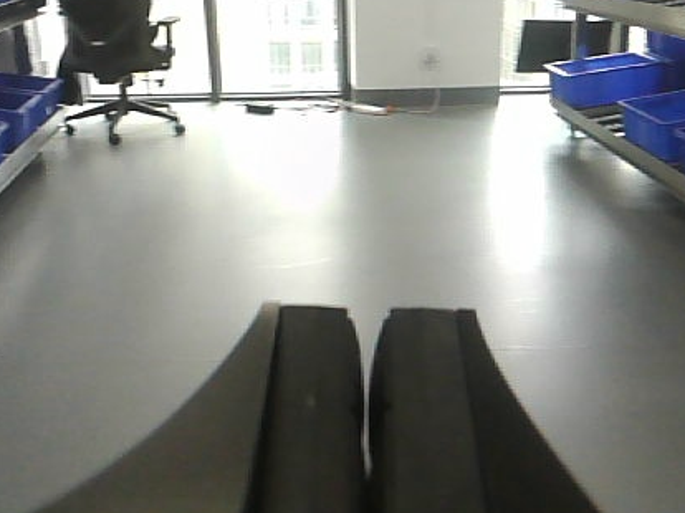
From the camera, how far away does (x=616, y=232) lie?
2.766m

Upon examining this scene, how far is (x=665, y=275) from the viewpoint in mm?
2437

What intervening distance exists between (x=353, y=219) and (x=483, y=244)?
48.1cm

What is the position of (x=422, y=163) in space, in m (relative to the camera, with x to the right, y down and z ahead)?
(0.346, -0.406, 3.544)

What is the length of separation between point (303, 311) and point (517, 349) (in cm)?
197.9

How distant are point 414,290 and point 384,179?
1036 millimetres

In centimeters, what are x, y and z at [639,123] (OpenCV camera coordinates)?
(104.3, -46.9, 287.4)

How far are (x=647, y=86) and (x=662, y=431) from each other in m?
2.076

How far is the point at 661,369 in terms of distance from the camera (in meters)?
1.944

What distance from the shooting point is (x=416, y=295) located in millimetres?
2331

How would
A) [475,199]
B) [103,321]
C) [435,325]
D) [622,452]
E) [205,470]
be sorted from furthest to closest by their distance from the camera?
[475,199] > [103,321] > [622,452] > [435,325] > [205,470]

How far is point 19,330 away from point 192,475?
221.3 cm

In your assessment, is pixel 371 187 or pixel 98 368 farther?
pixel 371 187

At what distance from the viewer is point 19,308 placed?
2.246 metres

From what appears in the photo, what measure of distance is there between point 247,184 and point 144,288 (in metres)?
0.997

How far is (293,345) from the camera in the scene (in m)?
0.105

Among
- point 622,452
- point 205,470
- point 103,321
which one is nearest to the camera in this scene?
point 205,470

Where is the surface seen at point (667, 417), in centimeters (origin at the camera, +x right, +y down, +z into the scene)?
(67.7, 33.4, 176.8)

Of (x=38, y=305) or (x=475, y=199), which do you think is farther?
(x=475, y=199)

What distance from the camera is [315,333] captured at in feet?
0.354

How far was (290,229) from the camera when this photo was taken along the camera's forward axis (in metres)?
2.800

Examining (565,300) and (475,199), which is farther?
(475,199)

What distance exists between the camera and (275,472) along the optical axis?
0.083 metres
